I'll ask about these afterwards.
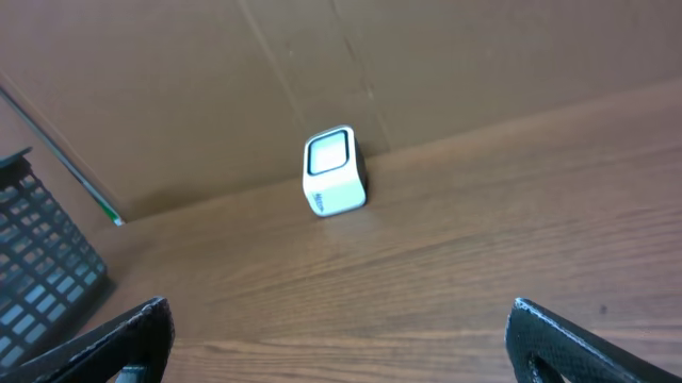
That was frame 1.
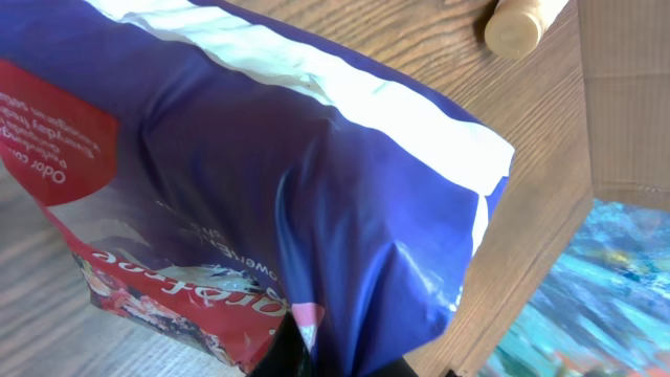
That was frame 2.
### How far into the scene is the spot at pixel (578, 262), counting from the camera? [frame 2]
about 67.6 centimeters

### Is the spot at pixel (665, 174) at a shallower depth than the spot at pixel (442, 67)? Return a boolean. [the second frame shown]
false

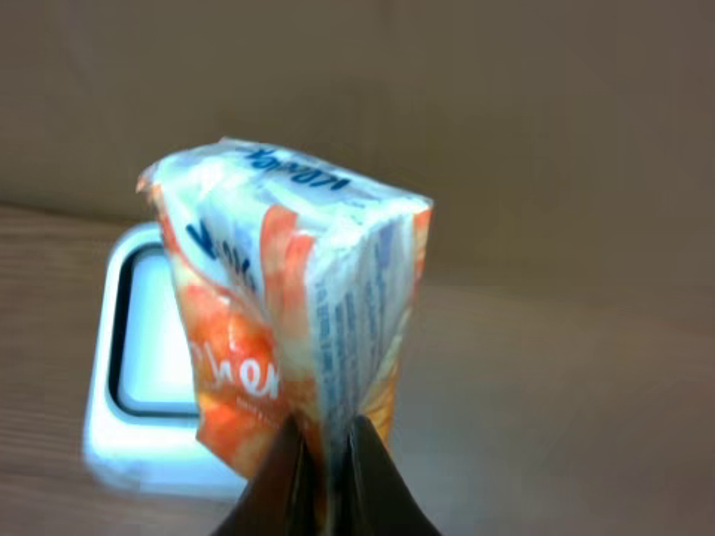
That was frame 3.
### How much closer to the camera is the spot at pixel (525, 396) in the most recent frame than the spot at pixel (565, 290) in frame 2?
37.9 centimeters

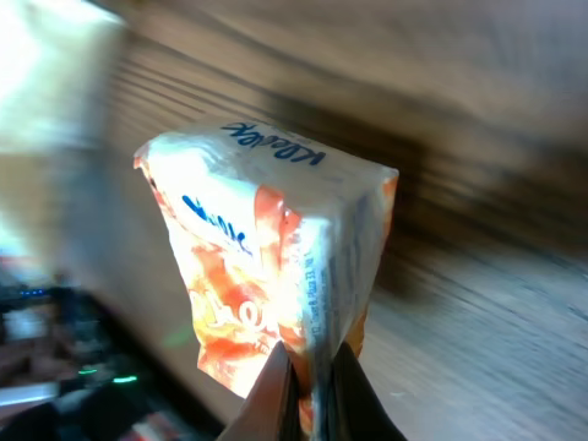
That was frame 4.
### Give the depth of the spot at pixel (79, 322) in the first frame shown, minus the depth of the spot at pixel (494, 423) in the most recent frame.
46.7 centimeters

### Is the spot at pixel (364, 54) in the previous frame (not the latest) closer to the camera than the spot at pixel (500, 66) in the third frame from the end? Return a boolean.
true

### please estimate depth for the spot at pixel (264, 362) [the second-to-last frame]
about 9.2 centimeters

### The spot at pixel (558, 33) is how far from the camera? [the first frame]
about 47.7 centimeters

